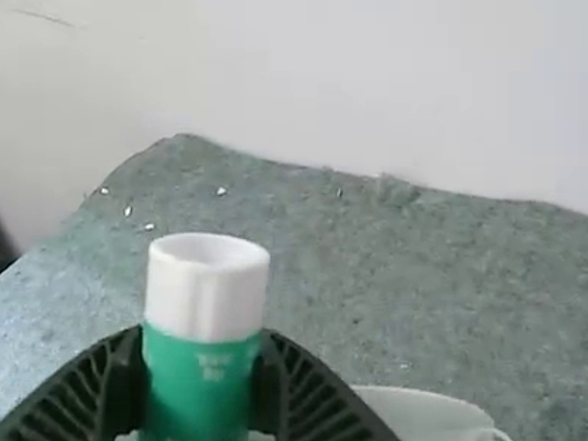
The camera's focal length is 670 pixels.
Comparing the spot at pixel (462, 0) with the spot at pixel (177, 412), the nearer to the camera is the spot at pixel (177, 412).
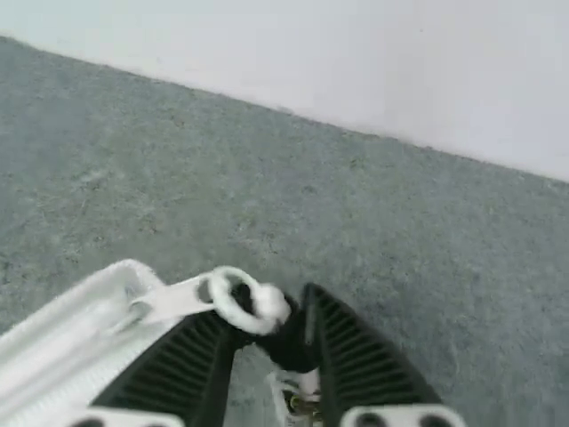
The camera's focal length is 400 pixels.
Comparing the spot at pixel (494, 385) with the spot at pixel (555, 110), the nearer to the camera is the spot at pixel (494, 385).
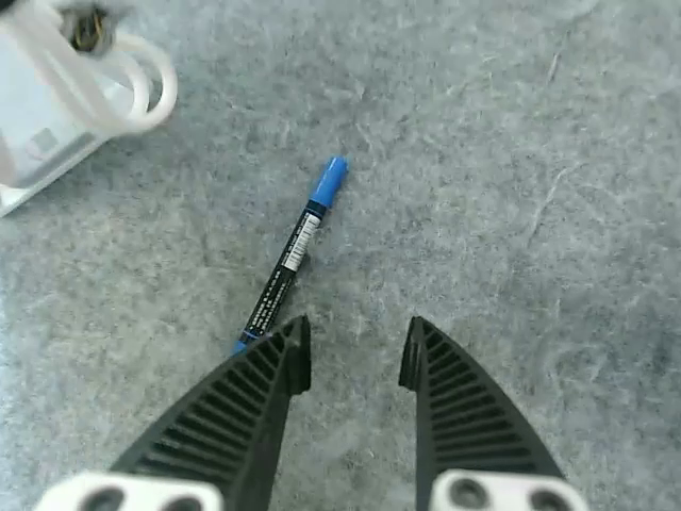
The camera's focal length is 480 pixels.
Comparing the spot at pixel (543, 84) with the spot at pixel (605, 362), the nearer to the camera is the spot at pixel (605, 362).
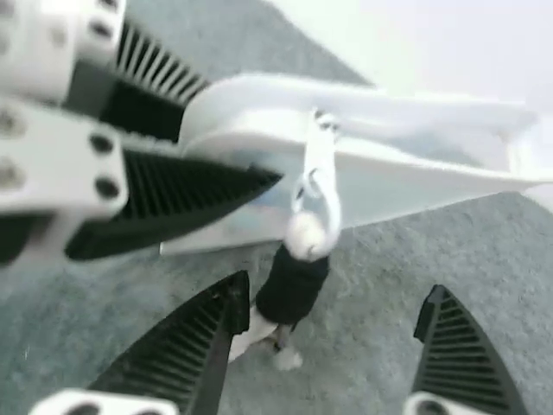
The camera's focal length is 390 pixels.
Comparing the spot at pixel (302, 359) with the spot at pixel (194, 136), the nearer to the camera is the spot at pixel (194, 136).
